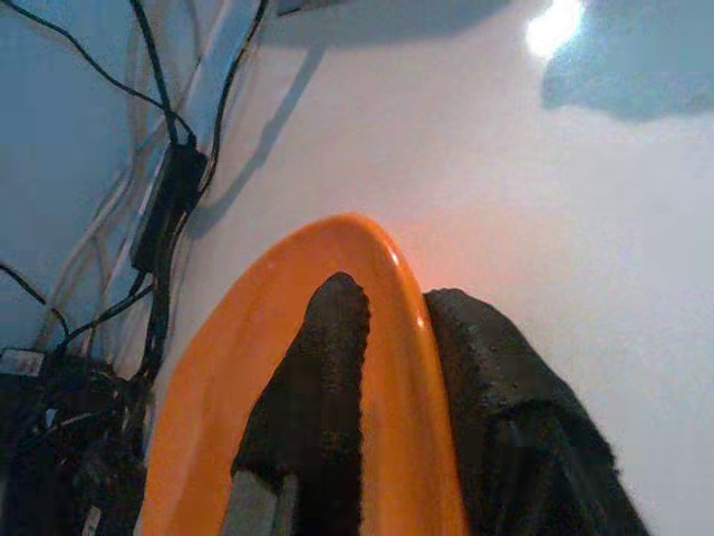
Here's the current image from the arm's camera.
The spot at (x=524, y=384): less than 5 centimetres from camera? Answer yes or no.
no
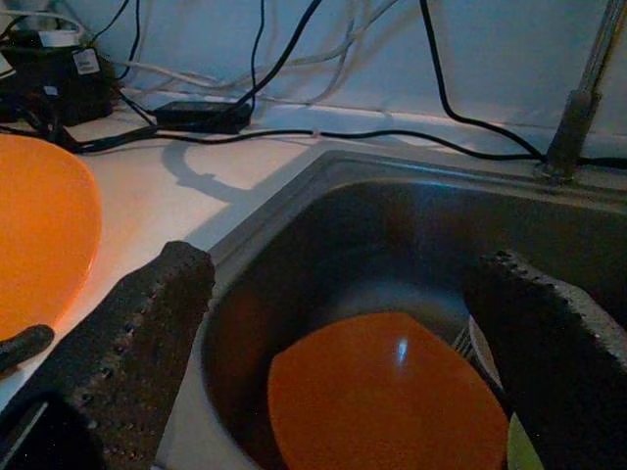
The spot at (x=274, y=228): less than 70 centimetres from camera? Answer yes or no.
yes
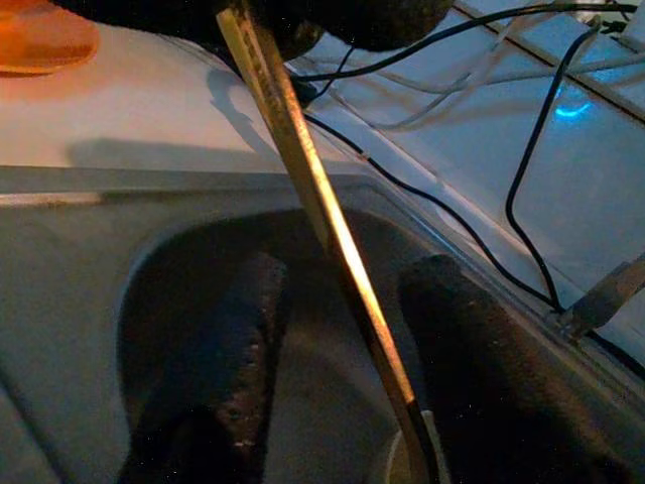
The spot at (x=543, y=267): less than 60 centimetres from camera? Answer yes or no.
yes
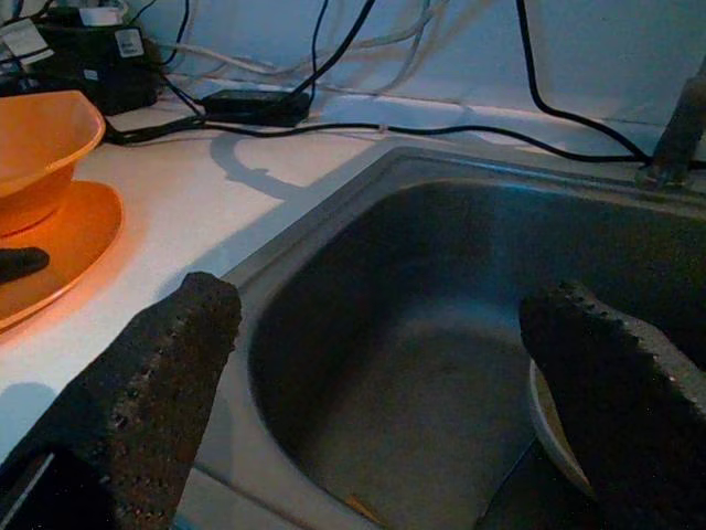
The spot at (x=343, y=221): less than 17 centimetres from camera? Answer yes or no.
no
